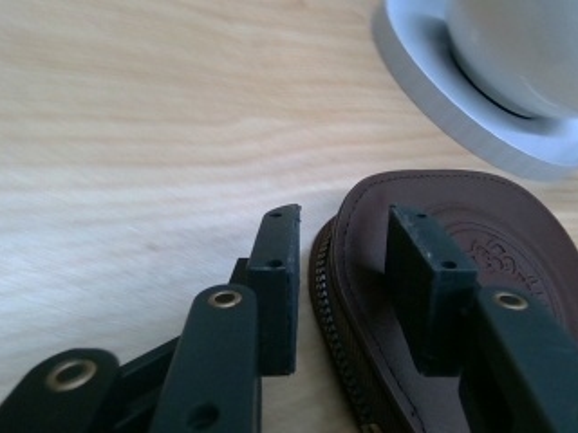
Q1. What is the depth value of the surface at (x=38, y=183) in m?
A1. 0.109 metres.

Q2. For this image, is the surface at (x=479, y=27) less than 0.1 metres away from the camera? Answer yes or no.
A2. No.

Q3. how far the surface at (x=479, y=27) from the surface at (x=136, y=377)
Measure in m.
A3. 0.212 metres.

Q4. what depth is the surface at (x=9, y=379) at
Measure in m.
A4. 0.085 metres.

